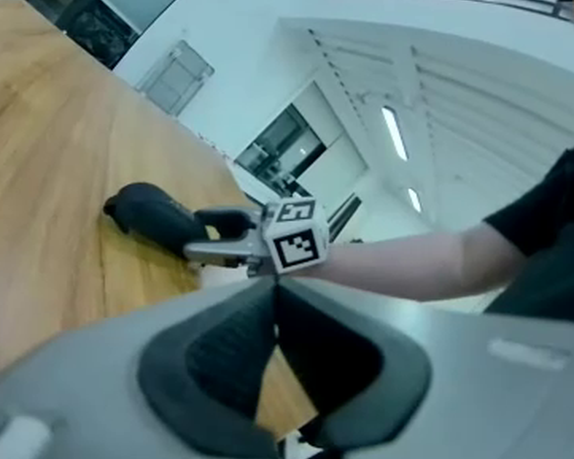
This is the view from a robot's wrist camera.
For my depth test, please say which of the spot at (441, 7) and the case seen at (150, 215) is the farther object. My answer is the spot at (441, 7).
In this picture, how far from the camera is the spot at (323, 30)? About 208.1 cm from the camera.
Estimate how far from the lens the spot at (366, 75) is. About 264.1 cm from the camera.
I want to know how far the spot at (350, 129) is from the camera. 424.6 cm.
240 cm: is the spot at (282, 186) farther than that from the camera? yes
